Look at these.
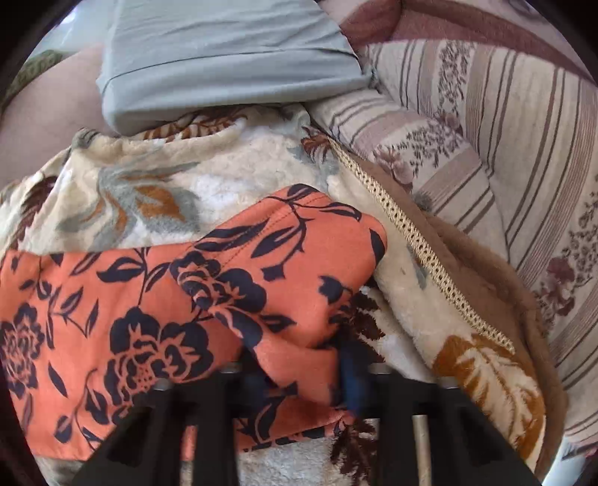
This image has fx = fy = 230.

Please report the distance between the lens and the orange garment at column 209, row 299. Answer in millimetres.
103

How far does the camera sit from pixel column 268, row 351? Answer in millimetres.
86

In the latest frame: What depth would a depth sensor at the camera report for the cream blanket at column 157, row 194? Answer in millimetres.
162

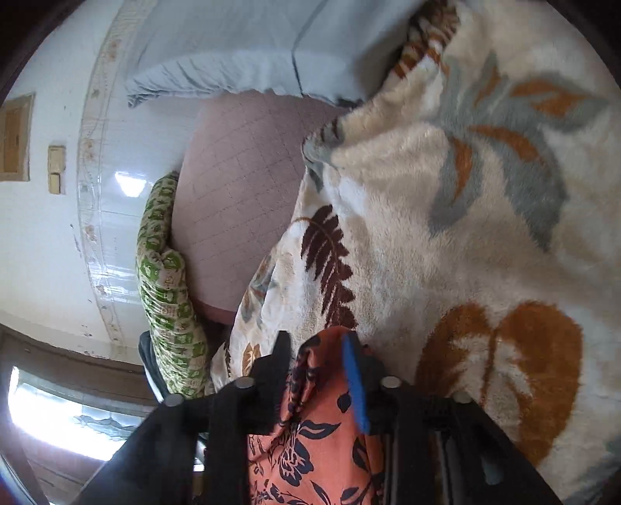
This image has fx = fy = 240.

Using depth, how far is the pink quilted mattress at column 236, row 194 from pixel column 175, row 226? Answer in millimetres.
170

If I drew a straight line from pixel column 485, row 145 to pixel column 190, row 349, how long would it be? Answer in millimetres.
567

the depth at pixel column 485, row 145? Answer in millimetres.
88

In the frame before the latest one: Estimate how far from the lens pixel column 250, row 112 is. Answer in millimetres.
249

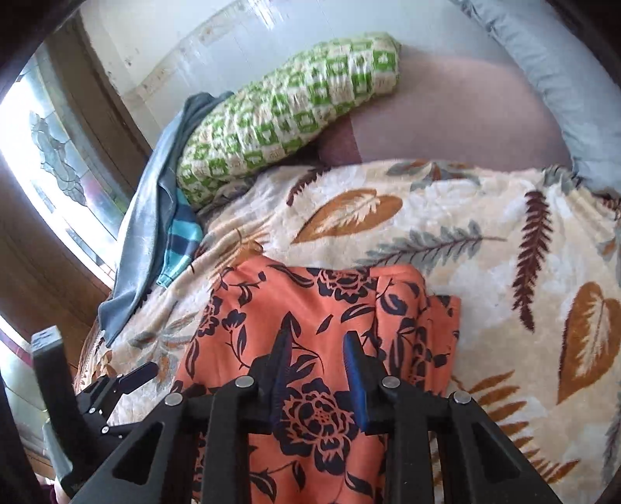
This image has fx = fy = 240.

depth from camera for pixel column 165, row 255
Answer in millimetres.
415

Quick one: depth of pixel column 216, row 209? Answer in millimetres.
479

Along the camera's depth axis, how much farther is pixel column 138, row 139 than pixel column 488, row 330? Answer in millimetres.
565

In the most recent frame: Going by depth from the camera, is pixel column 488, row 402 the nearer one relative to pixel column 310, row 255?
yes

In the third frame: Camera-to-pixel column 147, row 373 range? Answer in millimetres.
199

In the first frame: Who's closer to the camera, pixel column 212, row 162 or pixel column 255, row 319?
pixel column 255, row 319

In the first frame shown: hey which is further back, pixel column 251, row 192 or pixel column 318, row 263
pixel column 251, row 192

